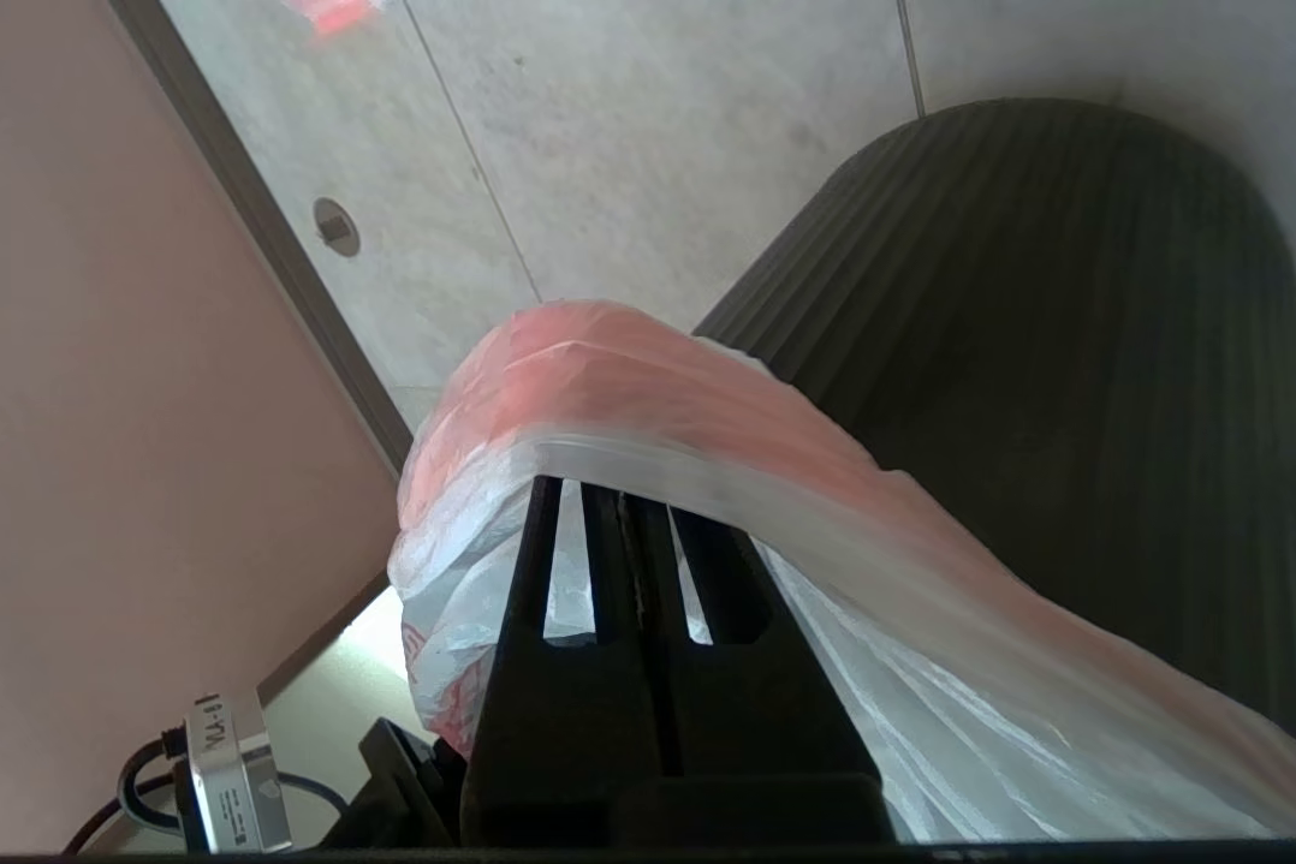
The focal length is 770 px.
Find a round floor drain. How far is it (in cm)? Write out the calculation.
Position in the image: (333, 220)
Edges: (320, 197), (350, 256)
Size in pixels = sqrt((350 - 320)**2 + (256 - 197)**2) = 66 px
True size ~ 5.9 cm
Depth = focal length * true size / size in pixels = 770 * 5.9 / 66 = 68.8 cm
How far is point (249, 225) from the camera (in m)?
0.768
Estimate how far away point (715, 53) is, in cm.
39.3
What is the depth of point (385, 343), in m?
0.801
